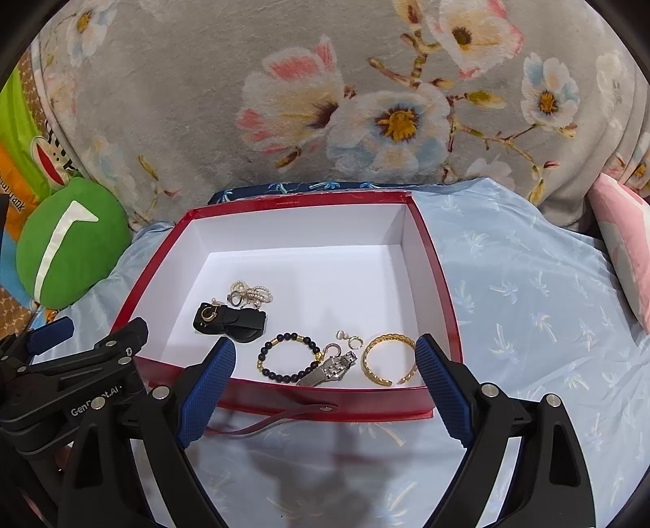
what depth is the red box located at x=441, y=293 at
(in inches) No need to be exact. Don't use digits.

eight inches

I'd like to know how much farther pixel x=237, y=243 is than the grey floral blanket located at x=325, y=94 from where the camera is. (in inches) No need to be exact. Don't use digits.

three inches

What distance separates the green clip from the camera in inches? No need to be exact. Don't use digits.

no green clip visible

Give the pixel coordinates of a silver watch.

x=329, y=368

